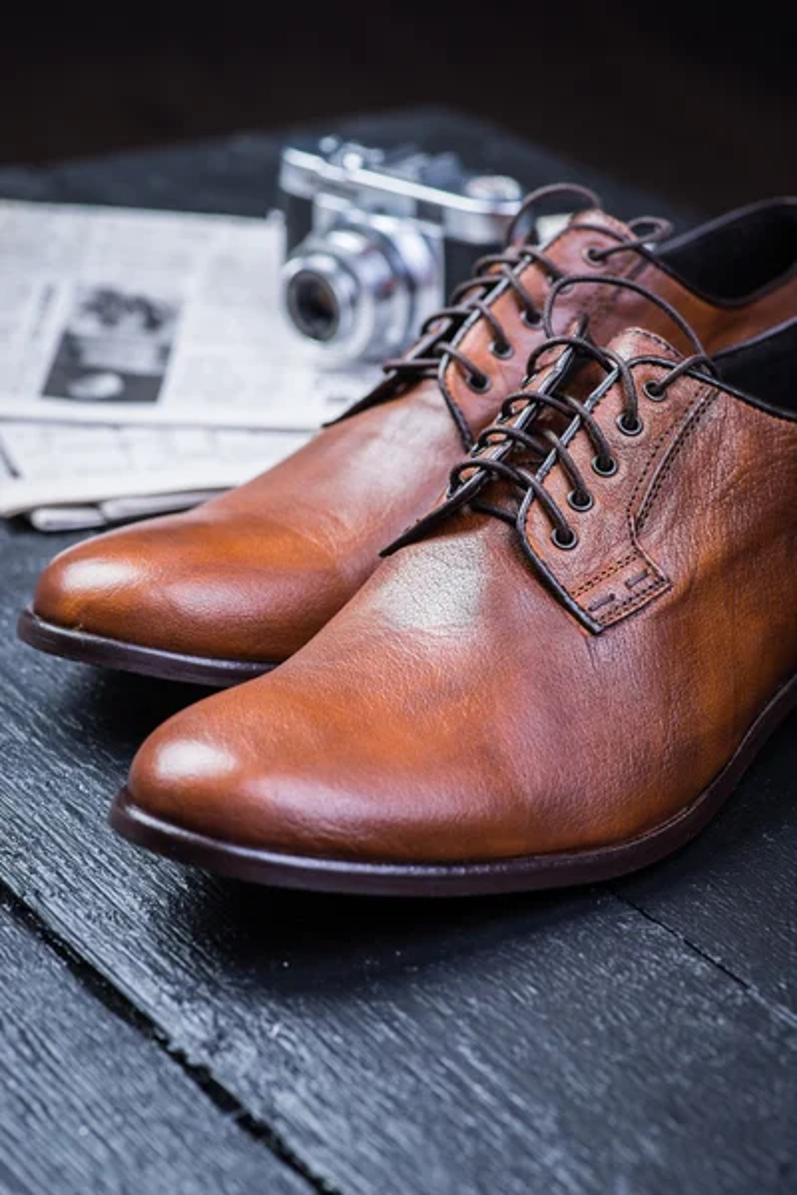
Am I right that the camera lens barrel is wider than 0.1 m?
[A] Yes
[B] No

[B]

Would you mind estimating how wide the vintage film camera is?
[A] 0.116 m
[B] 0.057 m

[A]

Which one is closer to the lens, the vintage film camera or the shoe sole at (134, 656), in this image?
[A] the shoe sole
[B] the vintage film camera

[A]

